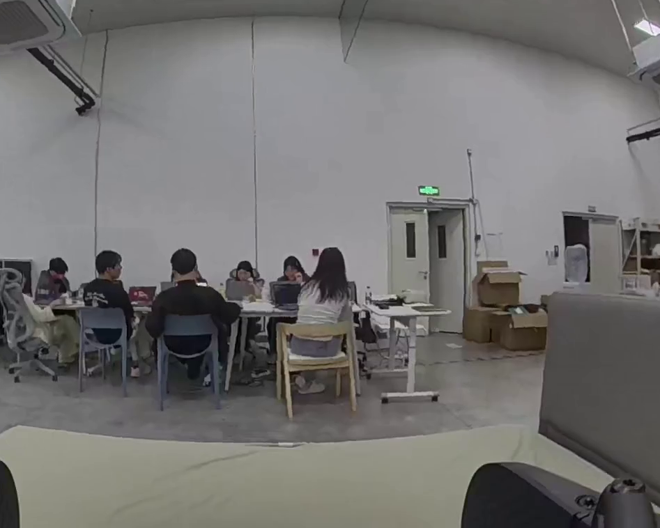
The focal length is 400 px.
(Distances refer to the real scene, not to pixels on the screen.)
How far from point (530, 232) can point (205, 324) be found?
6181mm

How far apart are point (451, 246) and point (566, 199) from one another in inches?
108.23

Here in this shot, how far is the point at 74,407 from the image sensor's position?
8.311 ft

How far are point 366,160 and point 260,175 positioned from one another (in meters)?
1.718

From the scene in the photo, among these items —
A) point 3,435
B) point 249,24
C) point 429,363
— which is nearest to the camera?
point 3,435

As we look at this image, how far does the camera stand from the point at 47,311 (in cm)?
314.7

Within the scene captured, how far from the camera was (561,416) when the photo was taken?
47.78 inches

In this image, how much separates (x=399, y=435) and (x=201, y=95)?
18.561ft

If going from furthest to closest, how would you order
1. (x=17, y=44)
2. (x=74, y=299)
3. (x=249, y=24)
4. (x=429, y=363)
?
(x=249, y=24), (x=429, y=363), (x=74, y=299), (x=17, y=44)

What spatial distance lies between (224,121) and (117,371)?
4.100 metres

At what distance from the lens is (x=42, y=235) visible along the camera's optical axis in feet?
17.303

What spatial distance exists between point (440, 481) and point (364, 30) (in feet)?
23.258

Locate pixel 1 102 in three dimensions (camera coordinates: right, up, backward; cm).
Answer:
(-579.8, 309.0, -508.2)

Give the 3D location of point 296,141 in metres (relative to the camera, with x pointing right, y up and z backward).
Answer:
(-0.480, 1.933, -6.041)

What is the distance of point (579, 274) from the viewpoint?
4335 mm

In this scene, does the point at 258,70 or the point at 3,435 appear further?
the point at 258,70

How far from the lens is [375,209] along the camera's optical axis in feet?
20.525

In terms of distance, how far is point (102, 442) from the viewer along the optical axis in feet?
3.678

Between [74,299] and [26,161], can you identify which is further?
[26,161]

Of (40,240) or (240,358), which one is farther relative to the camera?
(40,240)

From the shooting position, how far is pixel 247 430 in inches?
98.79

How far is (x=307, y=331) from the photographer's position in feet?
9.281

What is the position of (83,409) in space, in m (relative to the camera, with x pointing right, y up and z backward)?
(-1.865, -1.150, -2.520)
